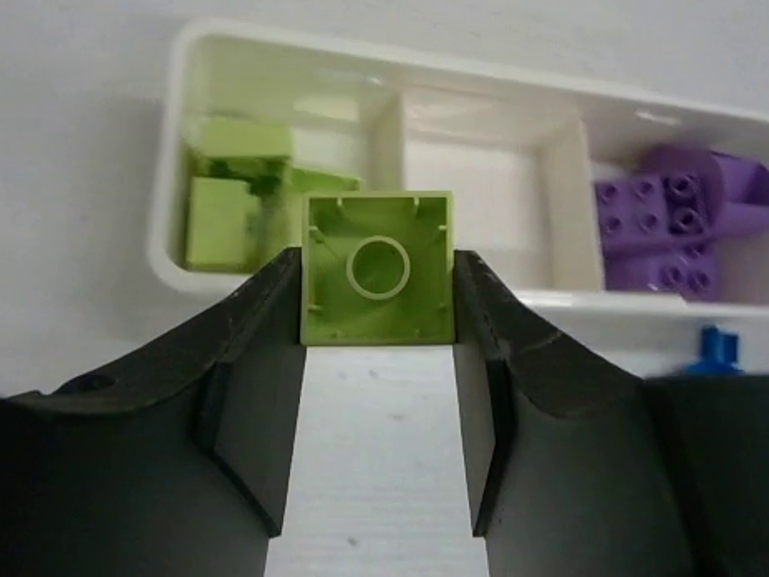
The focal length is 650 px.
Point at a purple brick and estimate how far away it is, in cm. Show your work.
Pixel: (647, 213)
Edges: (646, 174), (655, 250)
Span in the image = √((655 - 646)² + (250 - 174)²) = 77 px
Real span ≈ 3.5 cm
Distance = focal length · real span / span in the image = 650 · 3.5 / 77 = 29.5 cm
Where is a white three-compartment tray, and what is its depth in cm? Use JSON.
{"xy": [517, 141], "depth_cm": 31.6}
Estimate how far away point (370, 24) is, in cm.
32.4
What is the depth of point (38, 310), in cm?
23.6
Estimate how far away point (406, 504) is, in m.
0.257
